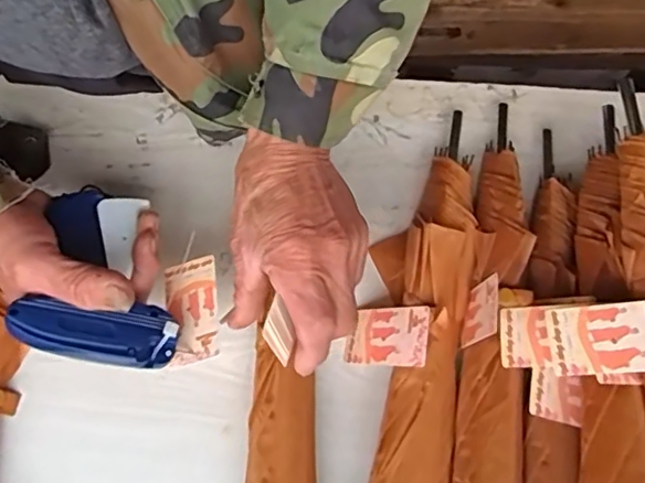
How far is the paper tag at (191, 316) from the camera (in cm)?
43.8
